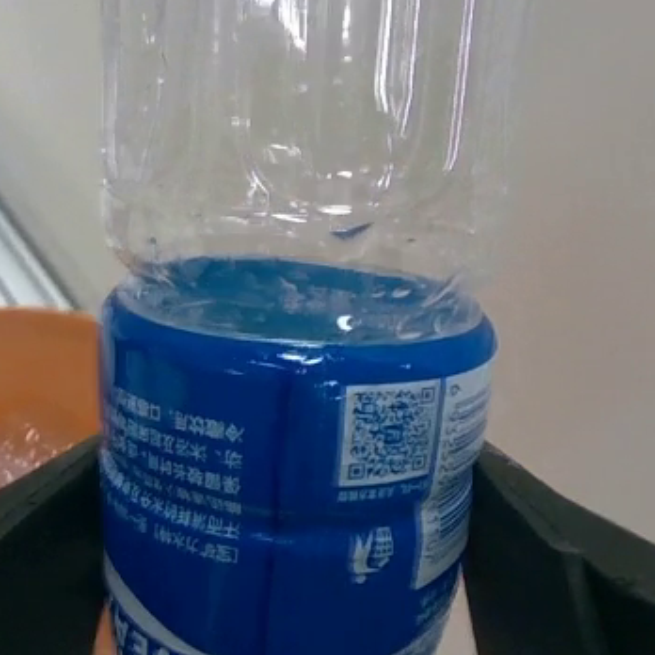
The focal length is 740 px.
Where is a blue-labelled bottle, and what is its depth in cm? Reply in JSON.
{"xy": [343, 416], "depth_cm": 10.0}
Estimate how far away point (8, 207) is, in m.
0.63
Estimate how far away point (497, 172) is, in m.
0.35
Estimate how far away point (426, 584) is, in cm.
11.6
